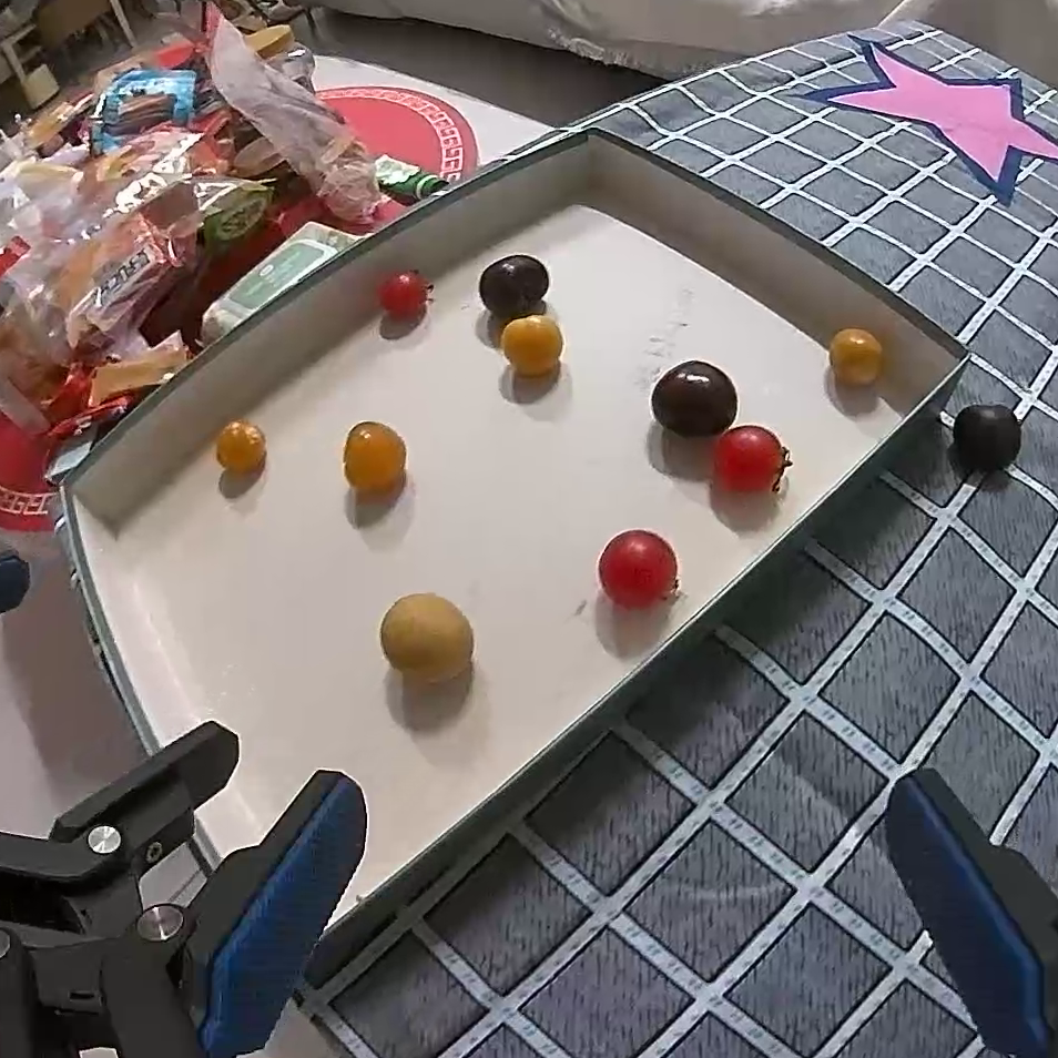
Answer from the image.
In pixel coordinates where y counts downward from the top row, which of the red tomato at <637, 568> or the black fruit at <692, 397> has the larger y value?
the red tomato
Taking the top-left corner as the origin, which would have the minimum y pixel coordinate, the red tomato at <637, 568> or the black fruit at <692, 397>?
the black fruit
